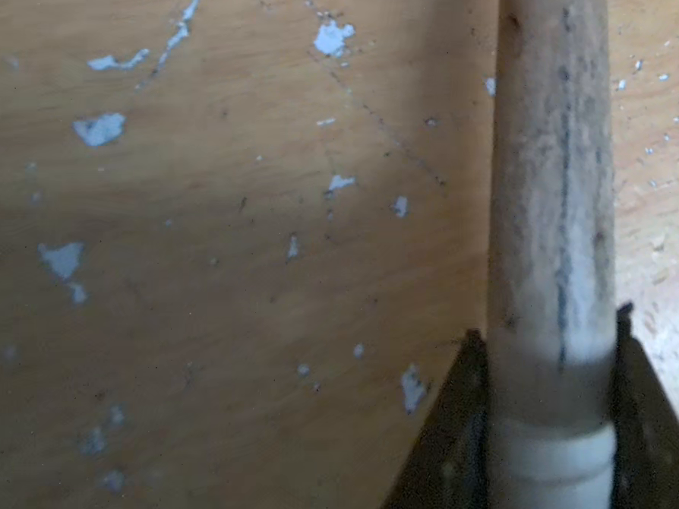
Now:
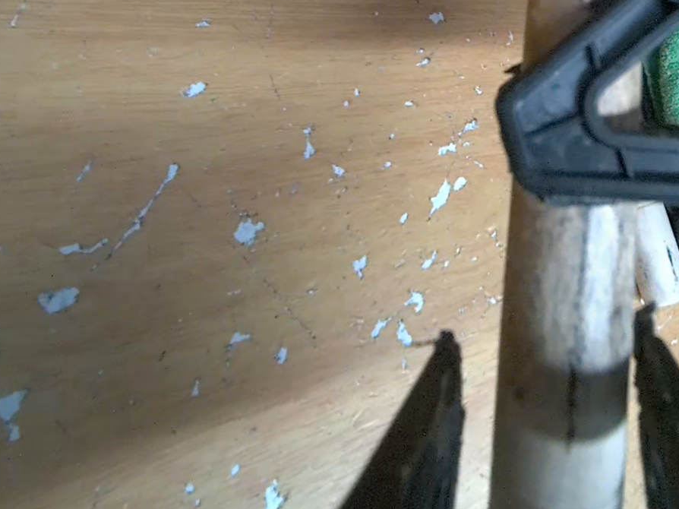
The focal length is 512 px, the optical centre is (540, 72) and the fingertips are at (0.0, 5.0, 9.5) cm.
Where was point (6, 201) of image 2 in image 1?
out of view
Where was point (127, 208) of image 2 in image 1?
[166, 7]
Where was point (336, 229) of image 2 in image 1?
[457, 34]
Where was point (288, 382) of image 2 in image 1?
[414, 242]
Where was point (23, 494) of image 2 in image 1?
[103, 367]
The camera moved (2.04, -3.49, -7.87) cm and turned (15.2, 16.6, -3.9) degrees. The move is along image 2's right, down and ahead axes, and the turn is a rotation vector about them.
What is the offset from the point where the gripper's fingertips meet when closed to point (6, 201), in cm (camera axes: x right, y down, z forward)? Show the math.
Same point in image 1: out of view, so can't triangulate
Depth ≈ 15.3 cm
Right of the camera ≈ -16.1 cm
Down from the camera ≈ 3.6 cm
Offset = (right, down, depth) − fingertips = (-16.1, 3.6, 15.3) − (0.0, 5.0, 9.5) = (-16.1, -1.4, 5.8) cm
Is that point where the fingertips would close? no
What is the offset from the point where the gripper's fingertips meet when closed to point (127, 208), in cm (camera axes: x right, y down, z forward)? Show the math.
Same point in image 1: (166, 7)
Lens distortion: small
With the camera's turn undone = (166, 7) rotated by (-15.2, -16.6, 3.9) degrees = (-126, 106)
Shift in x = -126 − 127 = -253 px
Pixels from centre = -126 − 540 = -666 px
Depth = (focal length × move right − pixels from centre × move ahead) ÷ shift = (512 × 2.04 − (-666) × (-7.87)) ÷ (-253) = (1044.48 − 5241.42) ÷ (-253) = -4196.94 ÷ (-253) = 16.6 cm
Right of the camera ≈ -13.5 cm
Down from the camera ≈ 4.1 cm
Offset = (right, down, depth) − fingertips = (-13.5, 4.1, 16.6) − (0.0, 5.0, 9.5) = (-13.5, -0.9, 7.1) cm
Is that point where the fingertips would close? no
